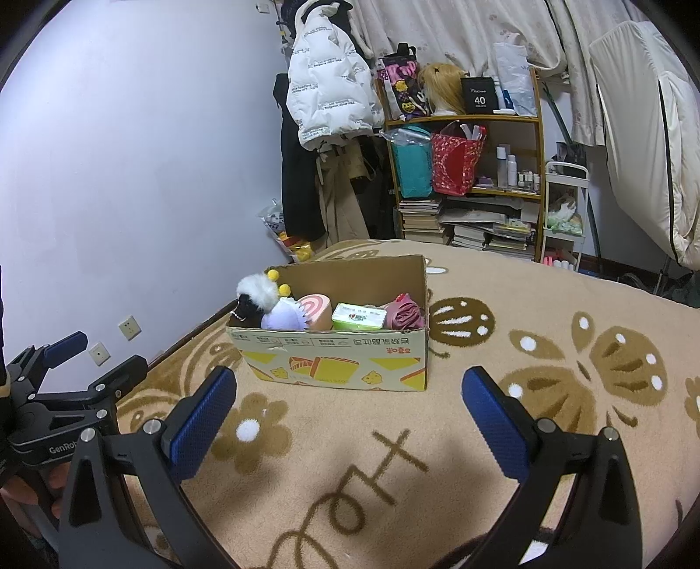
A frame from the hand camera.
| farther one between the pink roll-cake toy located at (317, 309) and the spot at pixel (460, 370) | The pink roll-cake toy located at (317, 309). |
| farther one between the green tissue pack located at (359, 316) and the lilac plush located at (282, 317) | The lilac plush. |
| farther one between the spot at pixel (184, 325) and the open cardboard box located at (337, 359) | The spot at pixel (184, 325). |
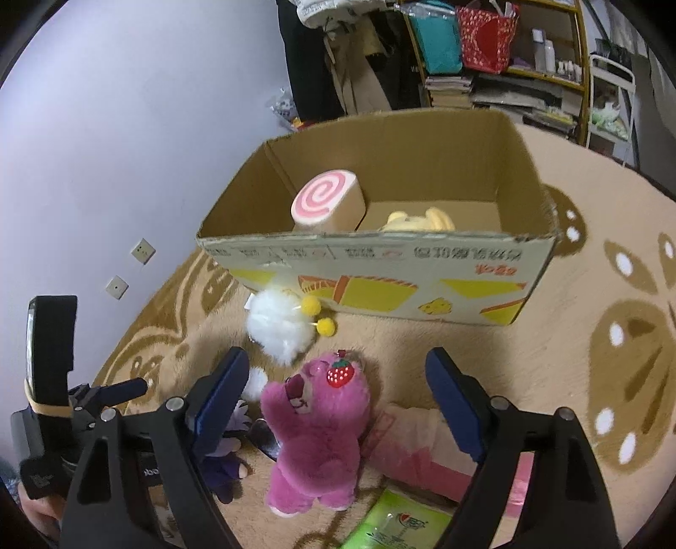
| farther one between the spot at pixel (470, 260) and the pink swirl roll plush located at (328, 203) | The pink swirl roll plush located at (328, 203). |
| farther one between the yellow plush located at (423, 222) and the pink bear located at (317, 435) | The yellow plush. |
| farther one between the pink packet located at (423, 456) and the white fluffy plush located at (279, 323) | The white fluffy plush. |
